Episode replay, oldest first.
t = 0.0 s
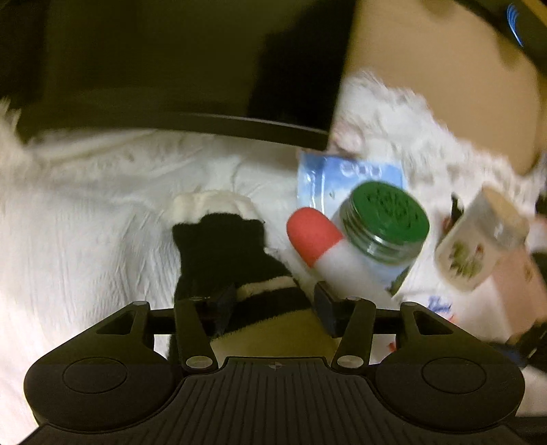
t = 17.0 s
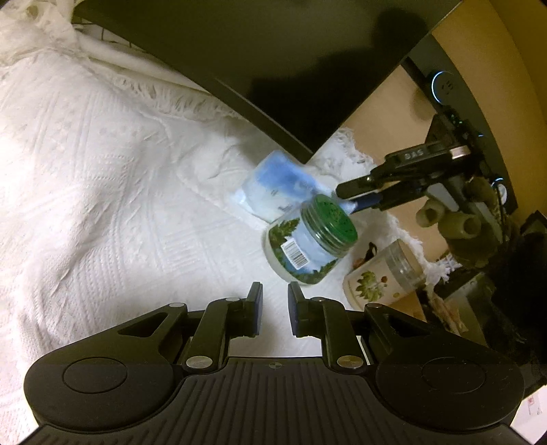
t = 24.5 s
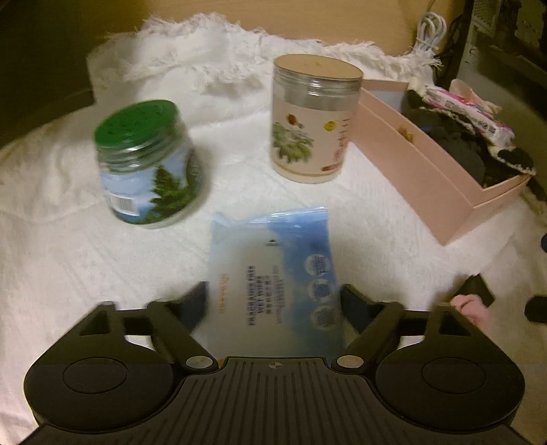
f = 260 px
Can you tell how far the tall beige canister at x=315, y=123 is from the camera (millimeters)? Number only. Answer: 184
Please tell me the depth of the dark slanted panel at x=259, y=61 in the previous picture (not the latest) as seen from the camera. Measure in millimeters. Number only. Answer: 229
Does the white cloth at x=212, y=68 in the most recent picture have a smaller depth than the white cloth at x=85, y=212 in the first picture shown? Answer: nope
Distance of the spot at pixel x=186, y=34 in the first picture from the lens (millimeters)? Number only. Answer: 141
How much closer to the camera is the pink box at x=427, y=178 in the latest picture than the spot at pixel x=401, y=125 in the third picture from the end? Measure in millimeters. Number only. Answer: 69
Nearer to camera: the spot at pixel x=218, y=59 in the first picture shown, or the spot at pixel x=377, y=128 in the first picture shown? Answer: spot at pixel x=218, y=59 in the first picture shown
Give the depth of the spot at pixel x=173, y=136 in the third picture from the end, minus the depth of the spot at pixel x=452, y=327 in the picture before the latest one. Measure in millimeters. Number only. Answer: -90
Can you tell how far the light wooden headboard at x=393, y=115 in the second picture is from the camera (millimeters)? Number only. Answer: 383
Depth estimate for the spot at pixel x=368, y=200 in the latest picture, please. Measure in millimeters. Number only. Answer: 222
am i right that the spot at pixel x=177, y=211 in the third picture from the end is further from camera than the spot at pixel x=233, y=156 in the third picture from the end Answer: nope
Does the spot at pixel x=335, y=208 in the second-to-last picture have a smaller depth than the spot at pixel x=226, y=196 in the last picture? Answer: nope
